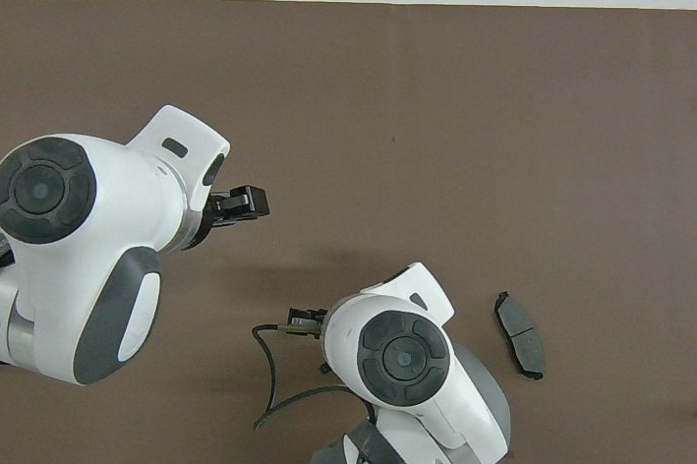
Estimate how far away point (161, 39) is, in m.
0.925
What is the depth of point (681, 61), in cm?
92.4
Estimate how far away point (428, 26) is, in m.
0.926
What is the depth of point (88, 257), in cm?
44.9
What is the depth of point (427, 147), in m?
0.902
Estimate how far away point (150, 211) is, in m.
0.496
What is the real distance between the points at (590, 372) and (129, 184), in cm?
62.0
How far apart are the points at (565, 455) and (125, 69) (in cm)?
77.4
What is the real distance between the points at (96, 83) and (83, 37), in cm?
7.3
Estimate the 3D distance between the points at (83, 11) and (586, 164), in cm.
71.8
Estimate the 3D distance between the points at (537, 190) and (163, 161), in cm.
50.9
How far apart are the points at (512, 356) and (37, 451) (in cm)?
60.2
